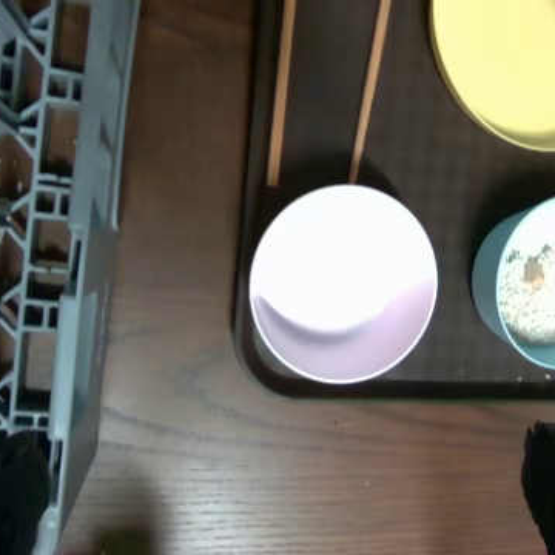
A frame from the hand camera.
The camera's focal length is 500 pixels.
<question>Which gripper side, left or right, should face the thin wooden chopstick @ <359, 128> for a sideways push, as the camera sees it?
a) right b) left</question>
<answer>a</answer>
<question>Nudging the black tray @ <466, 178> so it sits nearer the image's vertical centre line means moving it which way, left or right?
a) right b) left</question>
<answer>b</answer>
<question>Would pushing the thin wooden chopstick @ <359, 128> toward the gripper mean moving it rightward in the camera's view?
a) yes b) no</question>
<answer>b</answer>
